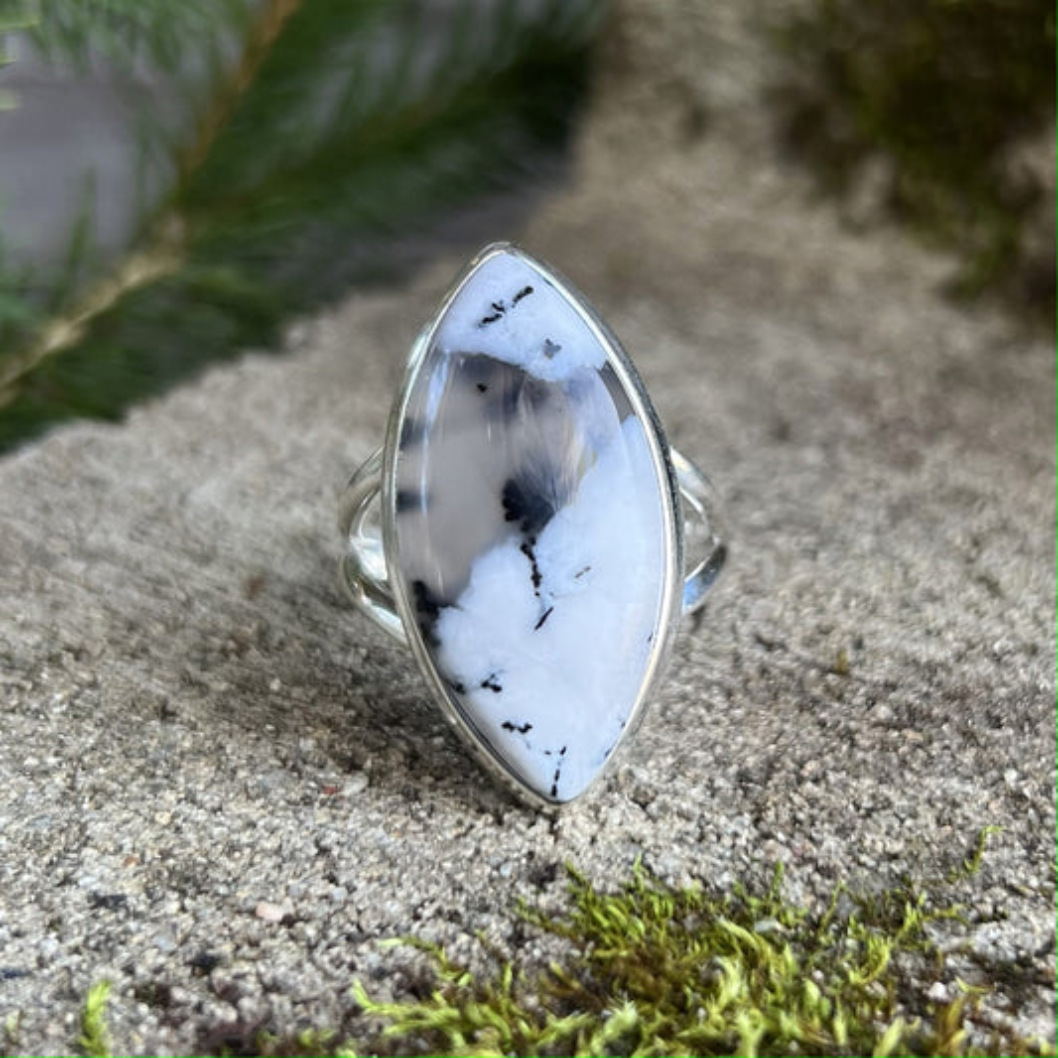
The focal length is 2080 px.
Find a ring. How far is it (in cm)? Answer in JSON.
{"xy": [530, 529], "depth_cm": 11.3}
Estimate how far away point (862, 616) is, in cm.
13.3
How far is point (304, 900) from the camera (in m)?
0.107
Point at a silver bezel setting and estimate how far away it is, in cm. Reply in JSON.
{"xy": [665, 501], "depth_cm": 11.6}
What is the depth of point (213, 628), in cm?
12.8
